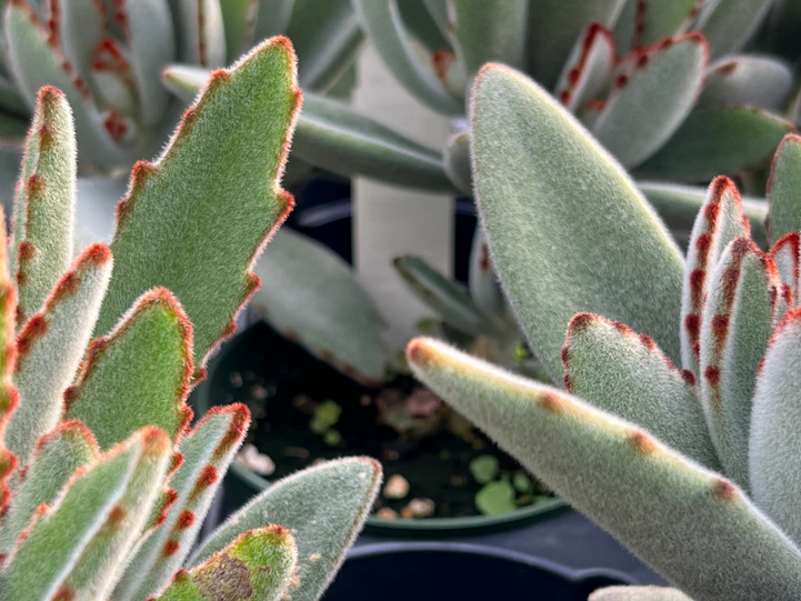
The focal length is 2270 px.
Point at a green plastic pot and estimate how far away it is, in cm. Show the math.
Position in the image: (372, 528)
Edge pixels: (199, 396), (529, 524)
Span in pixels = sqrt((529 - 199)**2 + (524 - 396)**2) = 354 px
Actual span ~ 9.0 cm
Distance = focal length * actual span / span in pixels = 2270 * 9.0 / 354 = 57.7 cm
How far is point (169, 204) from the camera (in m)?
0.427
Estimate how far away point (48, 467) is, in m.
0.395
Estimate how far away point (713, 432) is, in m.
0.433
